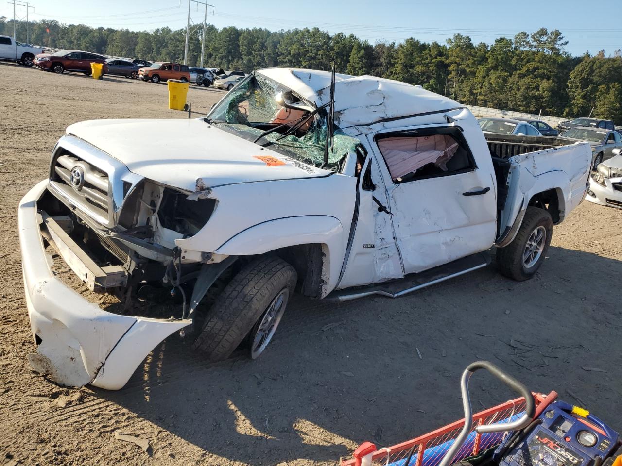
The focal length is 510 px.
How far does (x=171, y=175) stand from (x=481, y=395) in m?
2.73

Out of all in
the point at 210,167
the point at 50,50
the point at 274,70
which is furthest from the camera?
the point at 50,50

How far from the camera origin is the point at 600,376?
14.0 feet

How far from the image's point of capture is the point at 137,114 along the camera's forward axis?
1594 cm

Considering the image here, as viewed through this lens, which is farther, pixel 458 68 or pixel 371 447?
pixel 458 68

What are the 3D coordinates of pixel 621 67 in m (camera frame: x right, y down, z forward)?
(31.42, -16.81, 52.09)

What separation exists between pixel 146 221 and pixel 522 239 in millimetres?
4299

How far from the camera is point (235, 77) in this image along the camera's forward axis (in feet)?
143

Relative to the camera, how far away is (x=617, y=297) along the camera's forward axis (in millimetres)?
6023

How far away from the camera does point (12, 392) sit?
10.1 feet

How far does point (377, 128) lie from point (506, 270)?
2.71 metres

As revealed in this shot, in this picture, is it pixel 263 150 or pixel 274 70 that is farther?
pixel 274 70

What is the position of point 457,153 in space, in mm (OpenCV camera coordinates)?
(1443, -780, 5051)

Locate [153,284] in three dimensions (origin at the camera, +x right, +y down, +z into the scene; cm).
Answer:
(-117, 38, 381)

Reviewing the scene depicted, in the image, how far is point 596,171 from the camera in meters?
12.2

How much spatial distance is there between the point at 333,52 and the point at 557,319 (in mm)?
62226

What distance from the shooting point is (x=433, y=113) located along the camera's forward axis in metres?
4.95

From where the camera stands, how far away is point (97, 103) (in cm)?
1747

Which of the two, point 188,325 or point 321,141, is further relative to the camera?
point 321,141

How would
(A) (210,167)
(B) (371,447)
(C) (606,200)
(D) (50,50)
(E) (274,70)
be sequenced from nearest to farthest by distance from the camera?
(B) (371,447) < (A) (210,167) < (E) (274,70) < (C) (606,200) < (D) (50,50)

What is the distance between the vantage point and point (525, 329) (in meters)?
4.98

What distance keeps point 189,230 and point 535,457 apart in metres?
2.27

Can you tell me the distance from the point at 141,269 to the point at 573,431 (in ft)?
8.37
